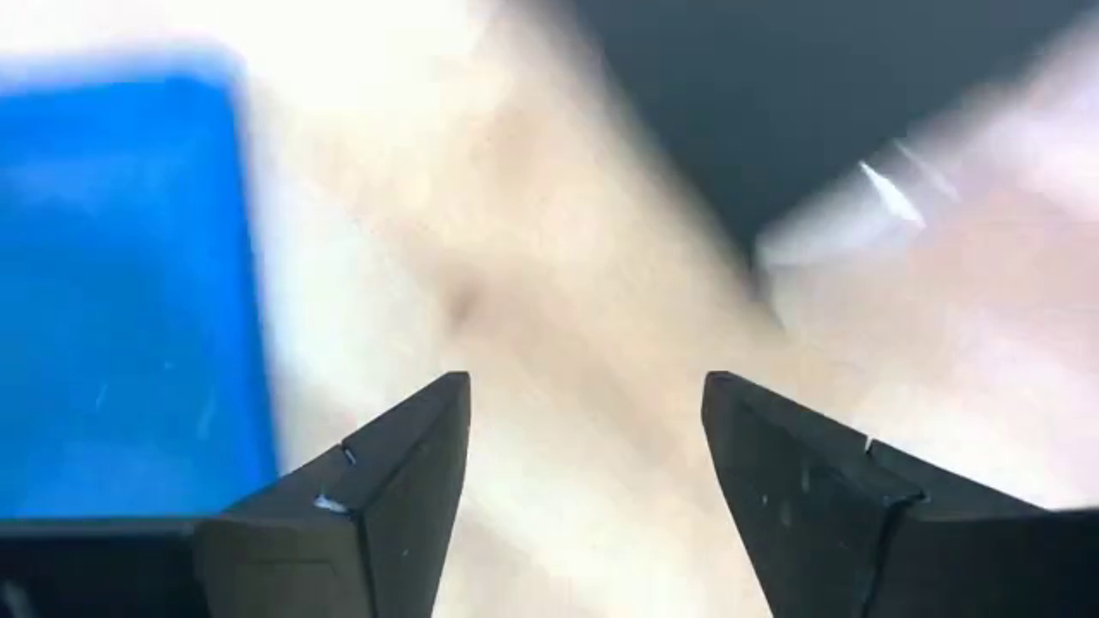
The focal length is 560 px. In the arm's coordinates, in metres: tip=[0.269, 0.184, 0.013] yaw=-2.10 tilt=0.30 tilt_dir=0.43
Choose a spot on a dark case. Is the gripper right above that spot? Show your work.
Dark case: at (825, 86)
Where the gripper would land: (622, 360)
Error right in the picture ≈ 0.042 m
Error up in the picture ≈ 0.064 m
Picture right, in the arm's axes = (cos(yaw), sin(yaw)) = (cos(-2.10), sin(-2.10)) = (-0.505, -0.863)
Picture up, in the arm's axes = (-sin(yaw), cos(yaw)) = (0.863, -0.505)
Move = error right * picture right + error up * picture up = 0.042 * (-0.505, -0.863) + 0.064 * (0.863, -0.505) = (0.034, -0.069) m
Goal = tip + move = (0.269, 0.184) + (0.034, -0.069) = (0.303, 0.115) m
Distance to move = sqrt(0.034^2 + (-0.069)^2) = 0.077 m
Lined up (within 0.02 m)? 0.077 >= 0.02, so no
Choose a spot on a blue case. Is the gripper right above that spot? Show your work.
Blue case: at (121, 277)
Where the gripper would land: (622, 360)
Error right in the picture ≈ -0.149 m
Error up in the picture ≈ 0.017 m
Picture right, in the arm's axes = (cos(yaw), sin(yaw)) = (cos(-2.10), sin(-2.10)) = (-0.505, -0.863)
Picture up, in the arm's axes = (-sin(yaw), cos(yaw)) = (0.863, -0.505)
Move = error right * picture right + error up * picture up = -0.149 * (-0.505, -0.863) + 0.017 * (0.863, -0.505) = (0.090, 0.120) m
Goal = tip + move = (0.269, 0.184) + (0.090, 0.120) = (0.359, 0.304) m
Distance to move = sqrt(0.090^2 + 0.120^2) = 0.150 m
Lined up (within 0.02 m)? 0.150 >= 0.02, so no
